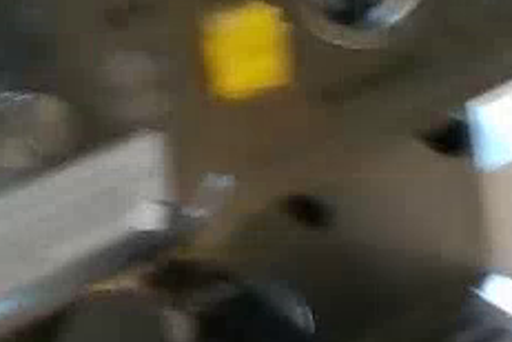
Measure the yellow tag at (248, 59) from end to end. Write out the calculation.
True size ≈ 2.5 cm
Edges: (242, 1), (252, 96)
Size in the image = √((252 - 242)² + (96 - 1)²) = 96 px
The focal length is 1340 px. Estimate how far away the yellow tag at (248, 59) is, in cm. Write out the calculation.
Distance = focal length · true size / size in the image = 1340 · 2.5 / 96 = 34.9 cm
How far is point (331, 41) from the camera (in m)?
0.352
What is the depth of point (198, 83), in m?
0.329
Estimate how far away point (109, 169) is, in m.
0.321
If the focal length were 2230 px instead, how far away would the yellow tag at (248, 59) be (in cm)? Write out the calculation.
Distance = focal length · true size / size in the image = 2230 · 2.5 / 96 = 58.1 cm
